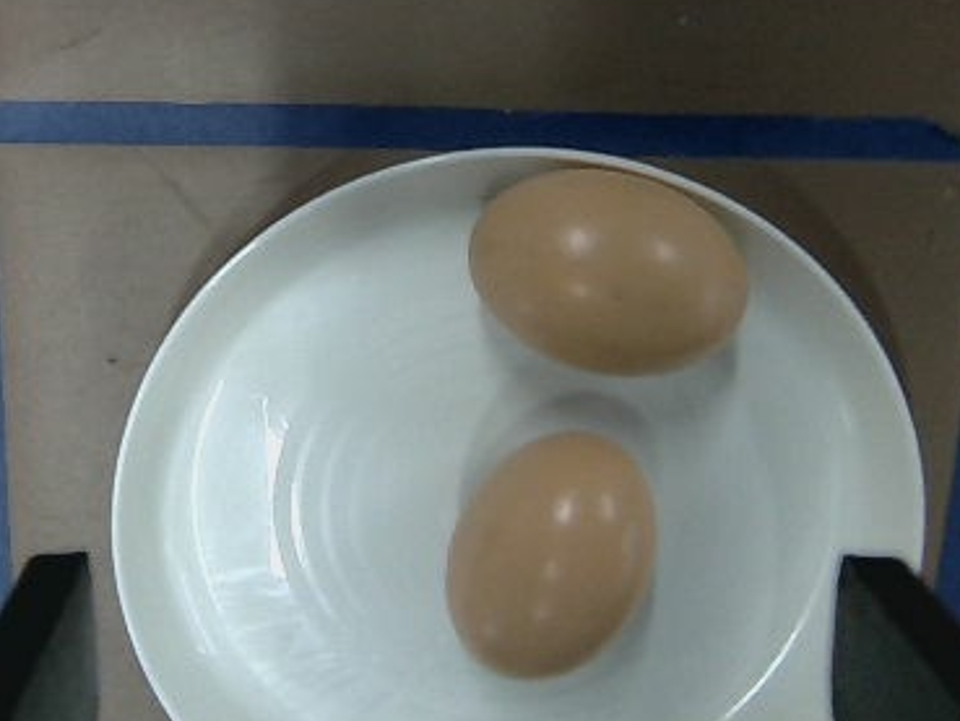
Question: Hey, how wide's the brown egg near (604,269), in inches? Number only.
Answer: 2.2

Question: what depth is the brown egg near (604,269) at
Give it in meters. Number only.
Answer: 0.240

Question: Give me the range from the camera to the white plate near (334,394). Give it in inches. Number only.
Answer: 11.1

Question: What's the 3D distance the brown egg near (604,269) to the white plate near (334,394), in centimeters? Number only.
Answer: 7.6

